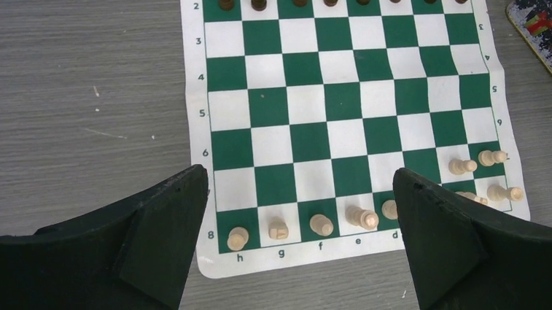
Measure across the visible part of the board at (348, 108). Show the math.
True size ≈ 33.1 cm
Endpoints: (189, 119), (504, 98)
Apparent size = sqrt((504 - 189)^2 + (119 - 98)^2) = 316 px
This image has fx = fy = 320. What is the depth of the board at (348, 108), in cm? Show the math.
Distance from the camera = focal length * true size / apparent size = 320 * 33.1 / 316 = 33.5 cm
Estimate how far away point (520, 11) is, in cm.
34.5
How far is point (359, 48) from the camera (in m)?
0.33
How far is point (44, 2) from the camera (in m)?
0.29
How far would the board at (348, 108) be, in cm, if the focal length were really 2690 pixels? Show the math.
Distance from the camera = focal length * true size / apparent size = 2690 * 33.1 / 316 = 281.8 cm
